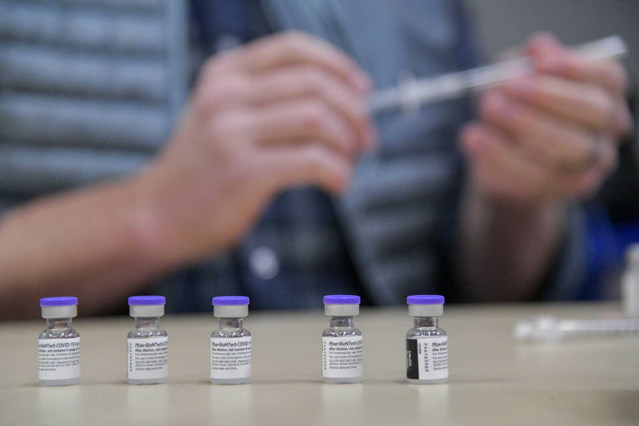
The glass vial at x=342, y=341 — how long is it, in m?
0.037 metres

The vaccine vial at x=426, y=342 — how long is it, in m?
0.037 metres

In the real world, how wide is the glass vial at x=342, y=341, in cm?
1.7 centimetres

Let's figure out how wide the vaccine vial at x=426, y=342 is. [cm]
1.7 centimetres

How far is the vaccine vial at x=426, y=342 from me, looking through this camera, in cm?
37.1 centimetres

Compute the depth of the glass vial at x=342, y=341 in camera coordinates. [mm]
374 millimetres

